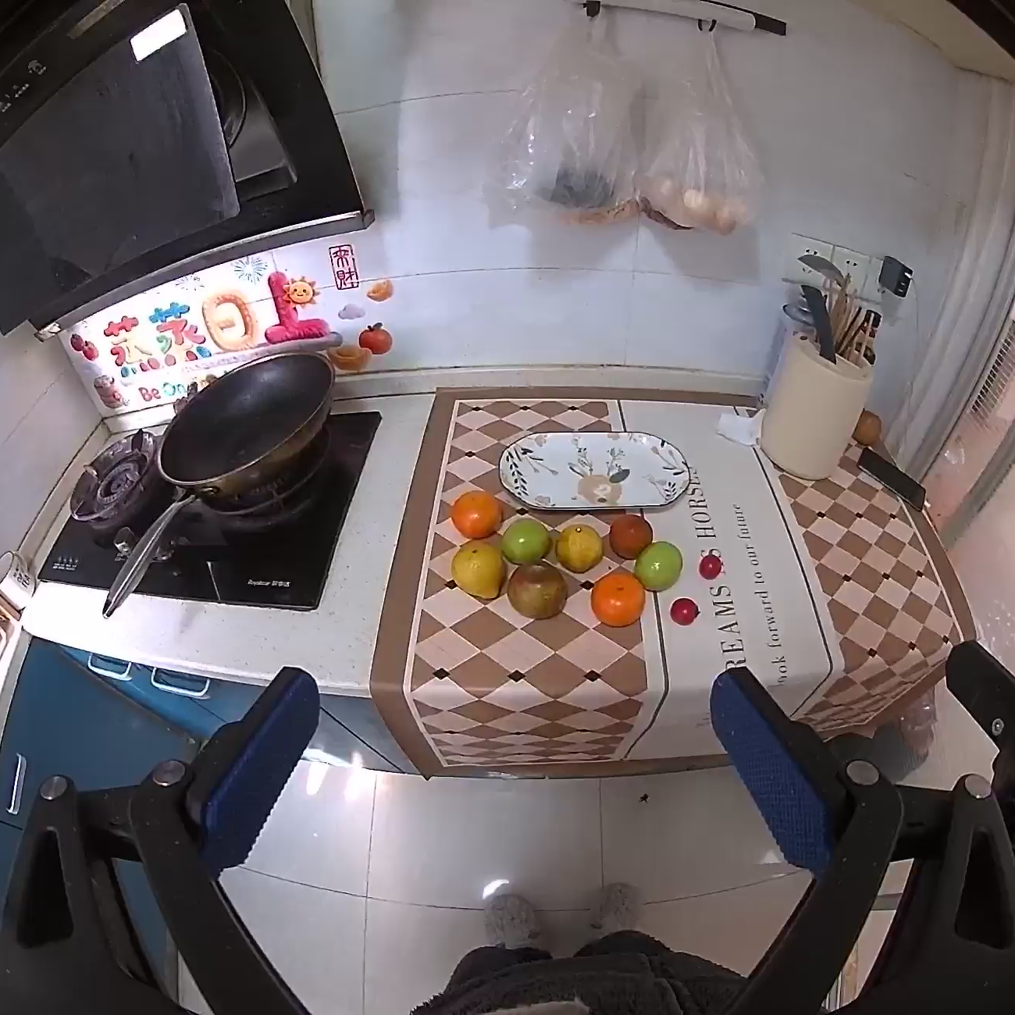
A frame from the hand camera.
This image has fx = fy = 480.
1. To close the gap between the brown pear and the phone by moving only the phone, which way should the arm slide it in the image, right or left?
Left
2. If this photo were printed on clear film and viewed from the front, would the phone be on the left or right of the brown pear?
Right
